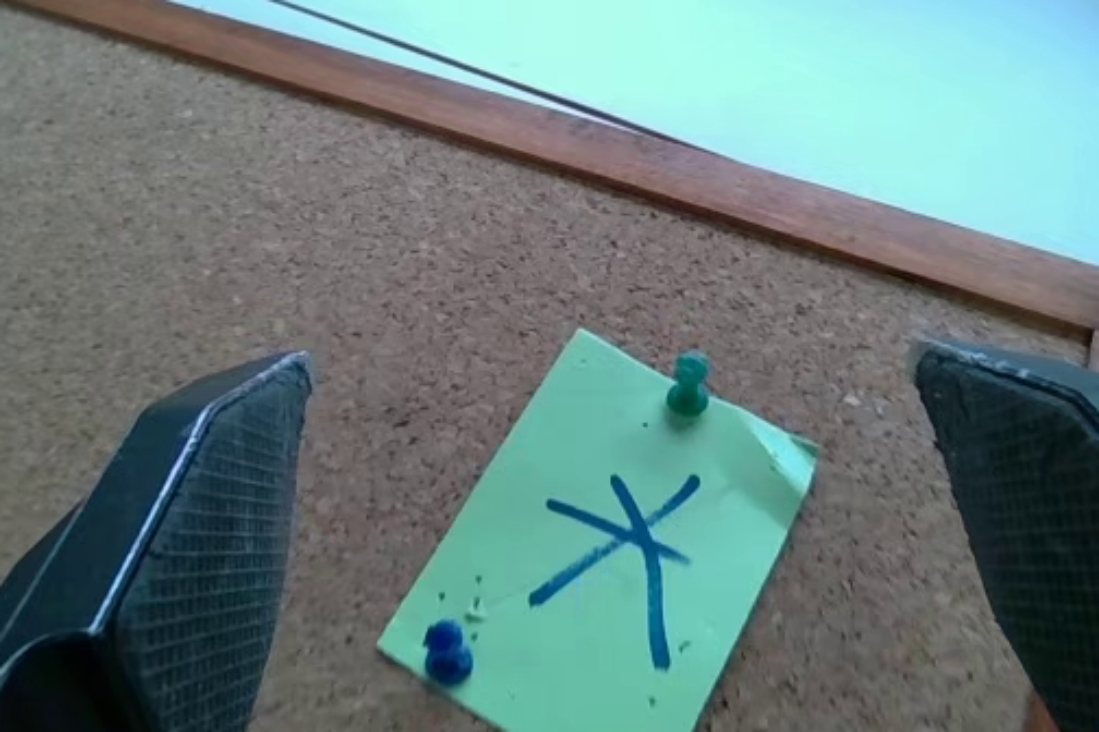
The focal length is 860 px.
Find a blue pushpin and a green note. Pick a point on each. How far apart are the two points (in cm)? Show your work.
Blue pushpin: pixel (687, 399), depth ~ 16.3 cm
Green note: pixel (541, 565), depth ~ 15.1 cm
Offset in the image plane ~ 4.0 cm
Depth offset = 16.3 - 15.1 = 1.2 cm
Distance = sqrt(offset in the image plane**2 + depth offset**2) = sqrt(4.0**2 + 1.2**2) = 4.2 cm
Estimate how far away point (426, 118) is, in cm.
21.9
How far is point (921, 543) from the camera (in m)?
0.150
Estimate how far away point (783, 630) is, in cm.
14.3
